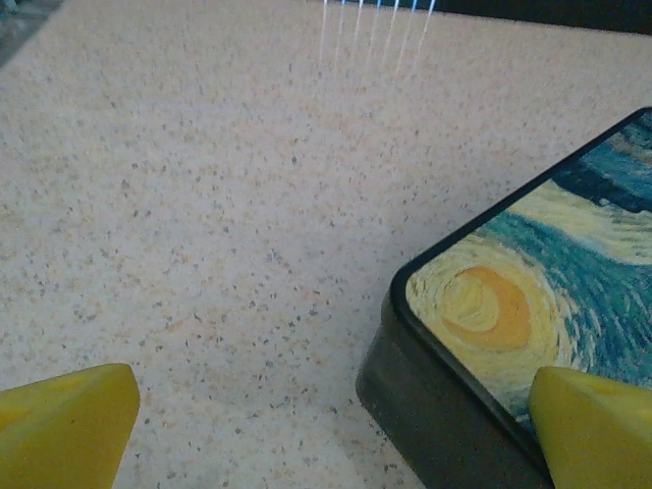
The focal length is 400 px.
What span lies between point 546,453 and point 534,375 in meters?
0.018

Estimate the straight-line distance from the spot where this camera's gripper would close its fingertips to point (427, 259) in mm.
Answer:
47

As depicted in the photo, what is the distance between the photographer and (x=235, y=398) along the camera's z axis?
17.0cm

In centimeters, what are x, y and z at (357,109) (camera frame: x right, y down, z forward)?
(2.4, -10.1, 29.9)

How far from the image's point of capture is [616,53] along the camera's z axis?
394 mm

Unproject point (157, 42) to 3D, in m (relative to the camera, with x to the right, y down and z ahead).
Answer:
(-0.142, -0.170, 0.331)

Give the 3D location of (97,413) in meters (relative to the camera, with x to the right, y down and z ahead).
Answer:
(-0.047, 0.035, 0.080)

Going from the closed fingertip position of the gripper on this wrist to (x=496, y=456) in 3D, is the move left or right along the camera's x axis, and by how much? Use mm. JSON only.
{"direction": "right", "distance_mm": 42}

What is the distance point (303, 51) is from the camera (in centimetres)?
34.2

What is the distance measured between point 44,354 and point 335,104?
0.785 ft

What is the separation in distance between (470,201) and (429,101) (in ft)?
0.349

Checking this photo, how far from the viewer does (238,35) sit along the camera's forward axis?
34.8cm

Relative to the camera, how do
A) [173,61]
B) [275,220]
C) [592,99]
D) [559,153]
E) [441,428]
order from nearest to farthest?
[441,428] → [275,220] → [559,153] → [173,61] → [592,99]

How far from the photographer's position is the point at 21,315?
0.182 meters

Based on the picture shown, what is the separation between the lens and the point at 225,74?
31.1cm

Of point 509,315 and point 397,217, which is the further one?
point 397,217

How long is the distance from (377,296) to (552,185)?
0.321ft

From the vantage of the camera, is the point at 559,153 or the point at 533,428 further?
the point at 559,153

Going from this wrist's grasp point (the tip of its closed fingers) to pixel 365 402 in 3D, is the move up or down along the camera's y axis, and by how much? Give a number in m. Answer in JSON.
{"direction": "down", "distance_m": 0.033}

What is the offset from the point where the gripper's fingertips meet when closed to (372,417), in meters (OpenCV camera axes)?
(0.018, 0.039, 0.075)

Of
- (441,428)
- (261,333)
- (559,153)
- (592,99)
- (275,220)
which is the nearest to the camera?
(441,428)

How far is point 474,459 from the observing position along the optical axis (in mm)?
111

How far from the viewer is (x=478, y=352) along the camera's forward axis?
101 mm

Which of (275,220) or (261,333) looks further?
(275,220)

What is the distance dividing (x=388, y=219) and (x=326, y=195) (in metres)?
0.041

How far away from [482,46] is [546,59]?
0.203ft

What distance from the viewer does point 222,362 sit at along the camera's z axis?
0.178m
